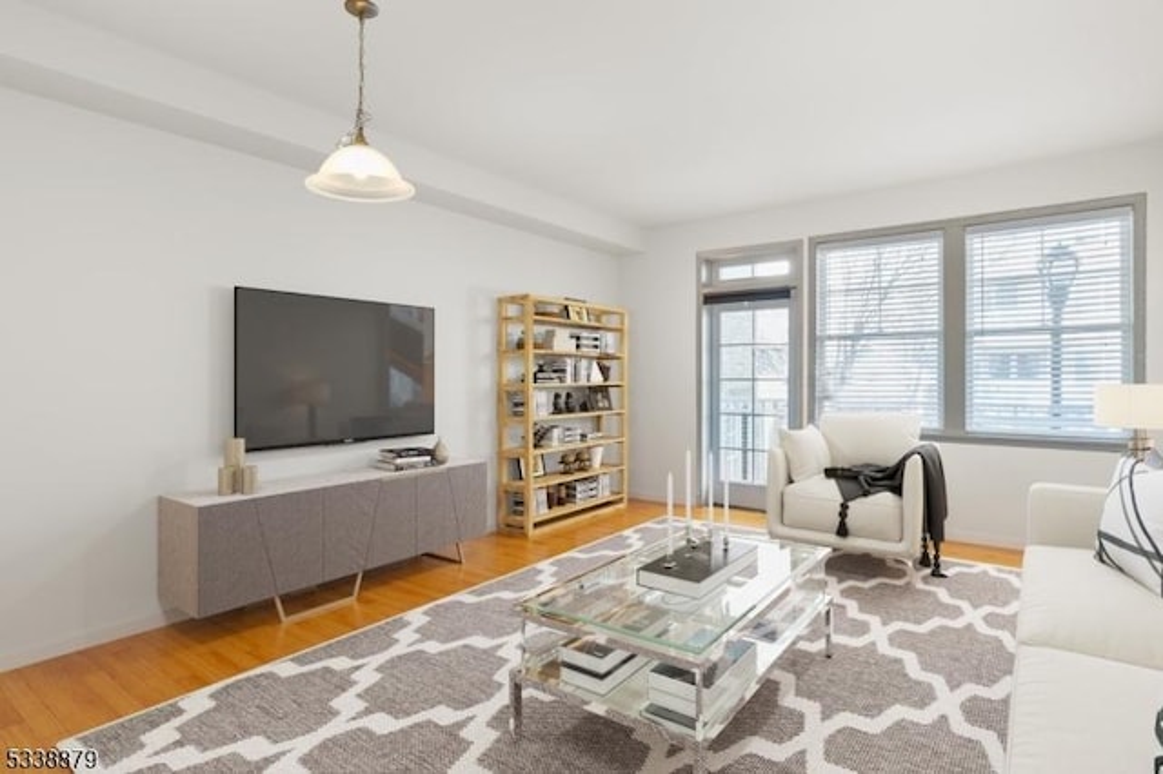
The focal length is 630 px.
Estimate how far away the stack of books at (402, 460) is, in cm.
384.4
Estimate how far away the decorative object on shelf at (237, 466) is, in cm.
300.2
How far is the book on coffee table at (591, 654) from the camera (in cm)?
200.4
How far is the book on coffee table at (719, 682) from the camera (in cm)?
188.8
